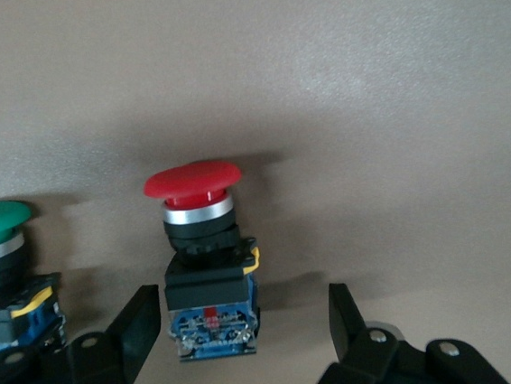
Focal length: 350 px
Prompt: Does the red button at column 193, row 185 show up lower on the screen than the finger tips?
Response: no

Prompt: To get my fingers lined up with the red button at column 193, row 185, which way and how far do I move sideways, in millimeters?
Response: left by 17 millimeters

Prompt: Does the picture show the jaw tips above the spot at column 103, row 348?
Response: yes

